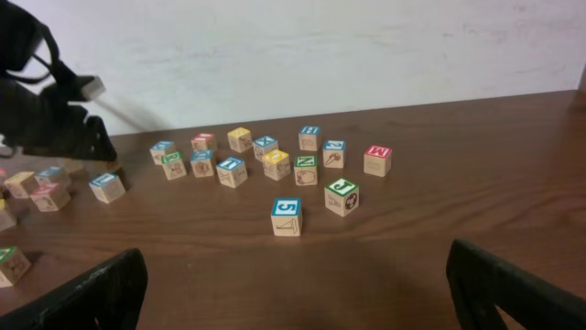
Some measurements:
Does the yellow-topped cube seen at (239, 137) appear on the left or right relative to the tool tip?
Easy: left.
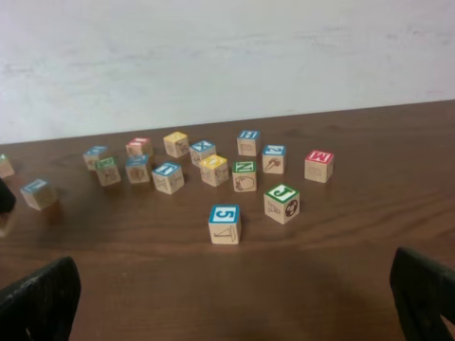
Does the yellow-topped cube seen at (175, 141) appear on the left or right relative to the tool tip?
Easy: left.
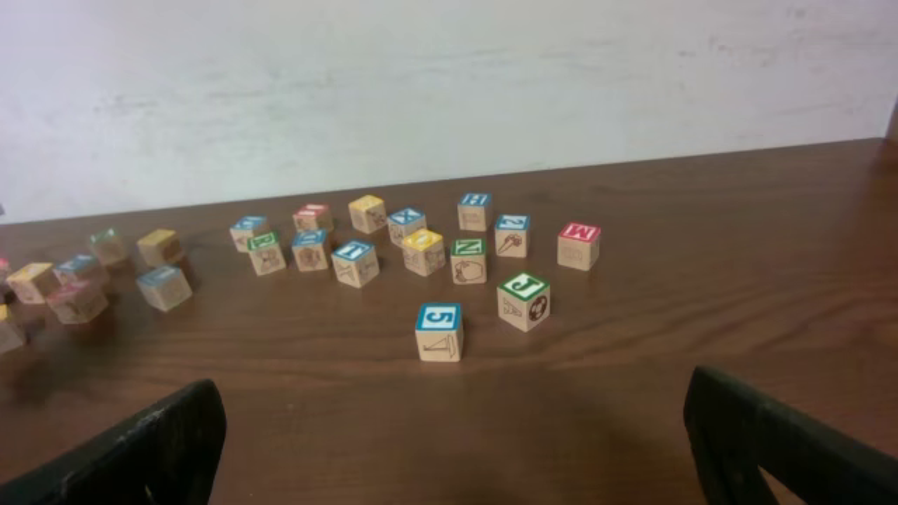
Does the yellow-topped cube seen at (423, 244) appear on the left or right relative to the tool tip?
Easy: left.
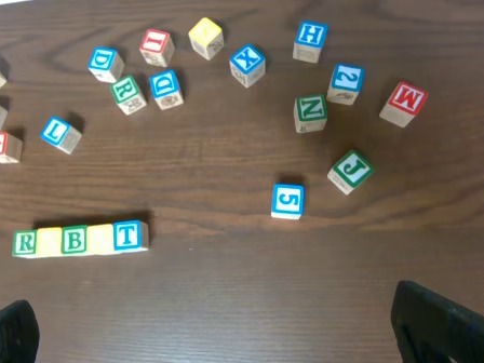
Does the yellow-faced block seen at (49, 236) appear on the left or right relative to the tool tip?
Easy: left.
